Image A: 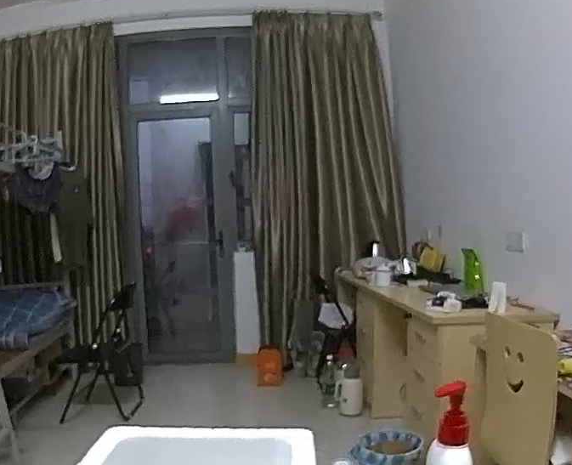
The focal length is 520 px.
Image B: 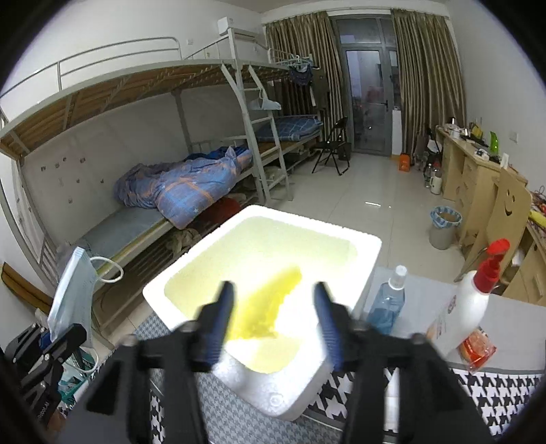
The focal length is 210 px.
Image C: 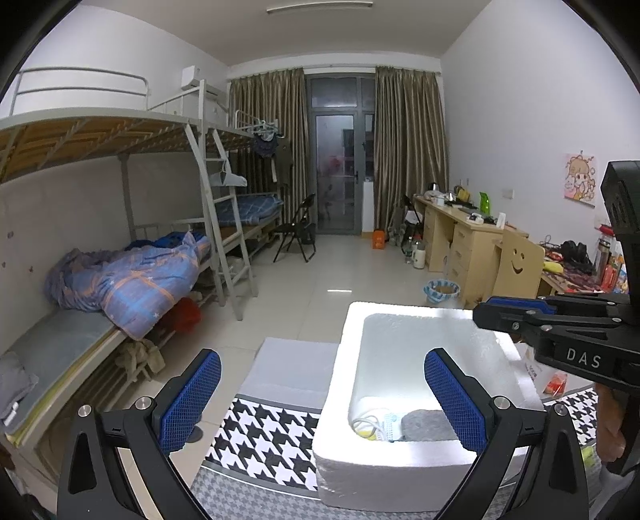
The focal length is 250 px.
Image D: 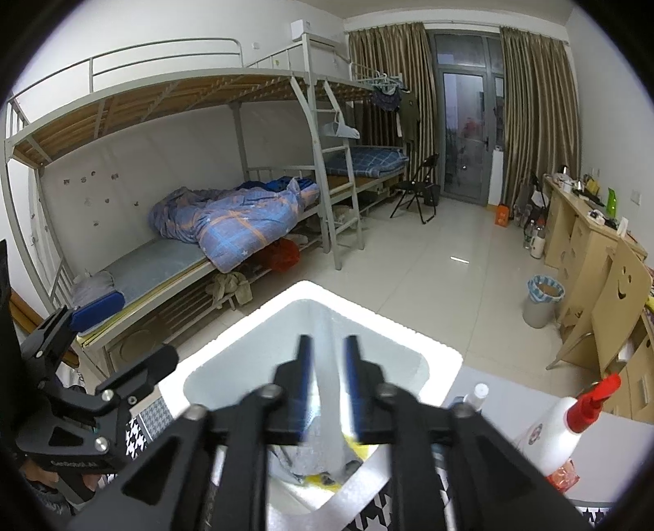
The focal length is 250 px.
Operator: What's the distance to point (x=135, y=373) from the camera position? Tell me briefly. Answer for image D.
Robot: Close to 0.09 m.
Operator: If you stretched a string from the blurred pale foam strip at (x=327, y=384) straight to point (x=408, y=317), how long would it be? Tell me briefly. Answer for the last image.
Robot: Around 1.46 m.
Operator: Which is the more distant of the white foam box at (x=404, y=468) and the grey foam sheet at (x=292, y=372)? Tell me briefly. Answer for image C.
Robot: Probably the grey foam sheet.
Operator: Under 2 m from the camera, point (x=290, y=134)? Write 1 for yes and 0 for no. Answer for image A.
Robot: 0
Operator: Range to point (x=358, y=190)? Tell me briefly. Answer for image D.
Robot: 2.37 m, roughly.
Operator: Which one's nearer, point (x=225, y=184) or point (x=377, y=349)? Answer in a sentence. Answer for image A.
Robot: It looks like point (x=377, y=349) is nearer.
